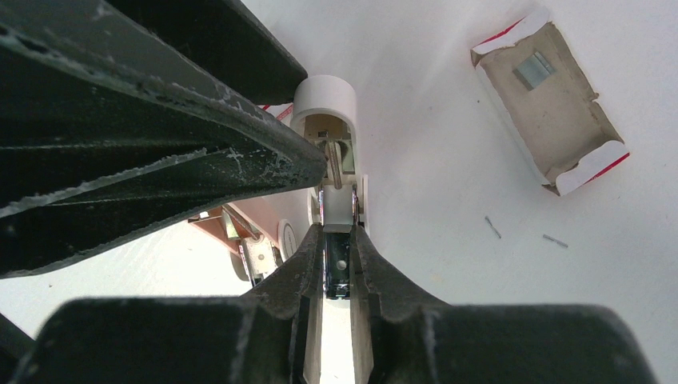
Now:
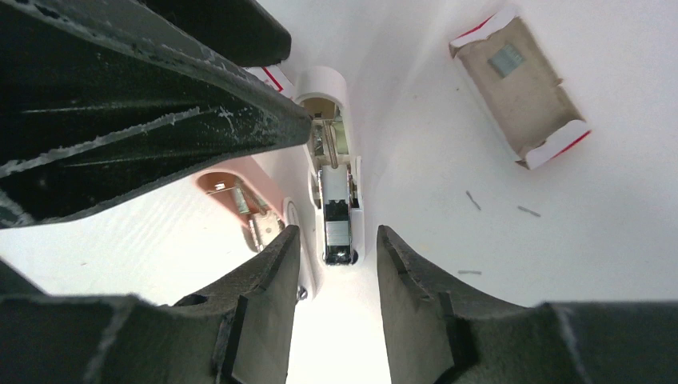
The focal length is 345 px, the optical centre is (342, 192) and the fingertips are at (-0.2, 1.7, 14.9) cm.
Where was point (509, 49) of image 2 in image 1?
[537, 57]
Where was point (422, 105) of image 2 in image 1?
[438, 117]
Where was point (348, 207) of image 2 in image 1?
[353, 232]
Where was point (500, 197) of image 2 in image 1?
[523, 224]
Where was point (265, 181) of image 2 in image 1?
[258, 204]
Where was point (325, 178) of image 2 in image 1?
[327, 200]
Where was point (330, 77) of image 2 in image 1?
[337, 89]
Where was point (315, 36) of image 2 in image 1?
[319, 36]
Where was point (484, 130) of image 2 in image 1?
[507, 148]
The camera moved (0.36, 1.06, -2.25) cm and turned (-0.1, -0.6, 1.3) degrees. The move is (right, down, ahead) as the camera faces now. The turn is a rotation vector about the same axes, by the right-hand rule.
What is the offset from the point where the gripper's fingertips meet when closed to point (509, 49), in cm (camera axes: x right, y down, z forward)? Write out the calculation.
Match in image 1: (537, 57)
Lens distortion: small
Corrected for the turn = (537, 57) rotated by (0.1, 0.6, -1.3) degrees = (539, 51)
Shift in x = 539 - 509 = 30 px
Pixels from centre = 539 - 342 = 197 px
Depth = (focal length * move right - pixels from centre * move ahead) / shift = (345 * 0.36 - 197 * (-2.25)) / 30 = (124.2 - (-443.25)) / 30 = 567.45 / 30 = 18.9 cm
Right of the camera ~ 9.3 cm
Down from the camera ~ -7.9 cm
Offset = (right, down, depth) - fingertips = (9.3, -7.9, 18.9) - (-0.2, 1.7, 14.9) = (9.5, -9.6, 4.0) cm
Between the fingers? no
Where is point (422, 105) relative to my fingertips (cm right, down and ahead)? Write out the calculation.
Match in image 1: (438, 117)
Lens distortion: small
Corrected for the turn = (438, 117) rotated by (0.1, 0.6, -1.3) degrees = (440, 114)
Shift in x = 440 - 422 = 18 px
Pixels from centre = 440 - 342 = 98 px
Depth = (focal length * move right - pixels from centre * move ahead) / shift = (345 * 0.36 - 98 * (-2.25)) / 18 = (124.2 - (-220.5)) / 18 = 344.7 / 18 = 19.1 cm
Right of the camera = (x - centre x) * depth / focal length = (422 - 342) * 19.1 / 345 = 4.4 cm
Down from the camera = (y - centre y) * depth / focal length = (105 - 192) * 19.1 / 345 = -4.8 cm
Offset = (right, down, depth) - fingertips = (4.4, -4.8, 19.1) - (-0.2, 1.7, 14.9) = (4.6, -6.5, 4.2) cm
Between the fingers? no
